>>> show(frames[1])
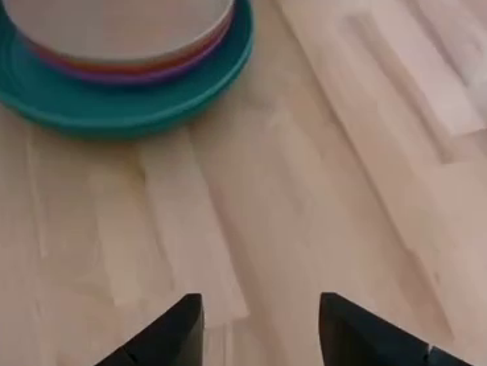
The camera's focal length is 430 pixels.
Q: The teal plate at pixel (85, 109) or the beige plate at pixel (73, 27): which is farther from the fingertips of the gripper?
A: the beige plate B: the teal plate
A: A: the beige plate
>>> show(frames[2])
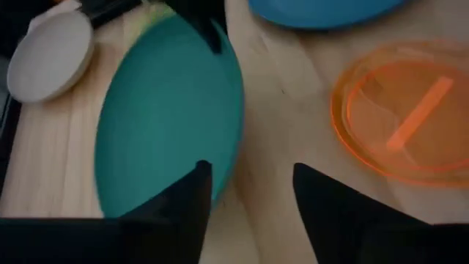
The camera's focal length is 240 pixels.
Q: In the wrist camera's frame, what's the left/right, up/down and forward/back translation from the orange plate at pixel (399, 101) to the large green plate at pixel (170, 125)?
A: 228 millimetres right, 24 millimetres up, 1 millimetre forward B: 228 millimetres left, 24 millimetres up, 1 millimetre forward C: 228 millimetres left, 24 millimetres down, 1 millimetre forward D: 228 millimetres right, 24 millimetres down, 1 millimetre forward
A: C: 228 millimetres left, 24 millimetres down, 1 millimetre forward
